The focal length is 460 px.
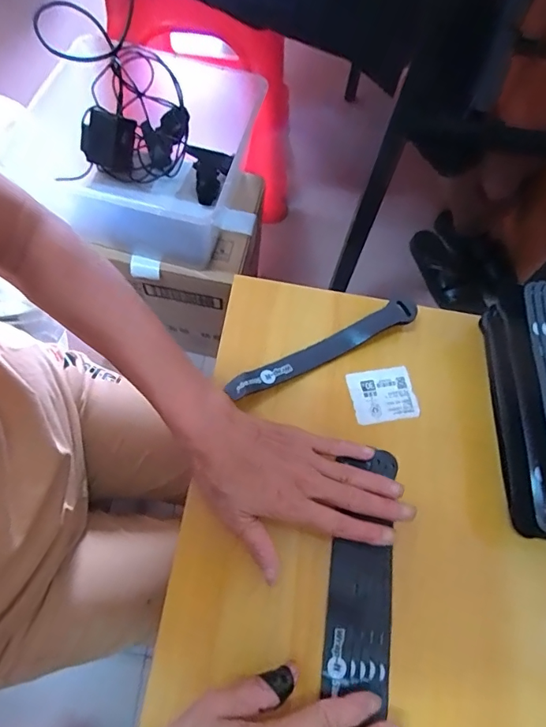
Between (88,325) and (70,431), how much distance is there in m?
0.140

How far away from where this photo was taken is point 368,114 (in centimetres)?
135.1

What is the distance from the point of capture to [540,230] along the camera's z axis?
1190 mm

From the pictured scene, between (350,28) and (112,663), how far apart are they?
45.89 inches

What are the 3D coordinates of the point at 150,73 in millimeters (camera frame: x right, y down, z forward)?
(-189, -448, 705)

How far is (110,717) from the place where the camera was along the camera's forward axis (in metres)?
0.758

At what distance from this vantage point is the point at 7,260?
32.0cm

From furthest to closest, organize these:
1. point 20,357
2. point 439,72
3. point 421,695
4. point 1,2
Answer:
point 1,2 > point 439,72 > point 20,357 > point 421,695

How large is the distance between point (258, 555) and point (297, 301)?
9.16 inches

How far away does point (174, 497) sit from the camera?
0.478 m

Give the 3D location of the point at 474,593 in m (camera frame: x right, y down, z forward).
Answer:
(0.168, 0.191, 0.380)

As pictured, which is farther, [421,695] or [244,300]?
[244,300]

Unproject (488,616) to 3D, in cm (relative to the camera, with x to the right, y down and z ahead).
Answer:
(17.5, 20.5, 37.0)

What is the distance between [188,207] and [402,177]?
0.587 m

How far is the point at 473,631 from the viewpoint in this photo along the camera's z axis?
0.363 m

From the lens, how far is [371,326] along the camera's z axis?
0.429 metres

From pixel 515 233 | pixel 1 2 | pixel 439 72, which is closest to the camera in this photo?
pixel 439 72

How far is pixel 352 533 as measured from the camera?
1.102 ft

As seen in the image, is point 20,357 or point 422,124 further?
point 422,124

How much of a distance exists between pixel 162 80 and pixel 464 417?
2.206 feet

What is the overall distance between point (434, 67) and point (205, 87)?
0.358 metres

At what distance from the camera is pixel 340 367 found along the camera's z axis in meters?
0.420
